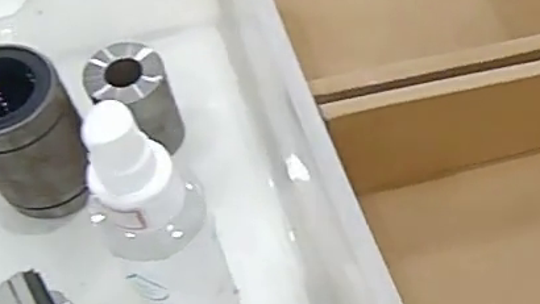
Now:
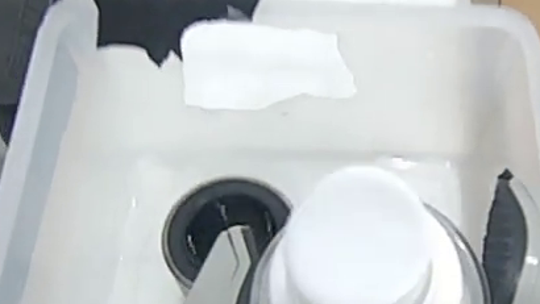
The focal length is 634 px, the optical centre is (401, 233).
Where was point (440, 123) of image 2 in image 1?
out of view
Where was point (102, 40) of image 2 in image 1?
out of view
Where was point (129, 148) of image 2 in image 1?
out of view
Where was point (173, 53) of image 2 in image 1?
out of view
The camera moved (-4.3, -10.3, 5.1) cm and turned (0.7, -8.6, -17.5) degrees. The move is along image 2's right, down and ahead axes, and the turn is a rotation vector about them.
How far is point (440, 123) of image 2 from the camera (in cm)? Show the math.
Match in image 1: out of view, so can't triangulate
Estimated depth ≈ 31.6 cm
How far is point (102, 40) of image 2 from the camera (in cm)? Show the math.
Match in image 1: out of view, so can't triangulate
Estimated depth ≈ 25.9 cm
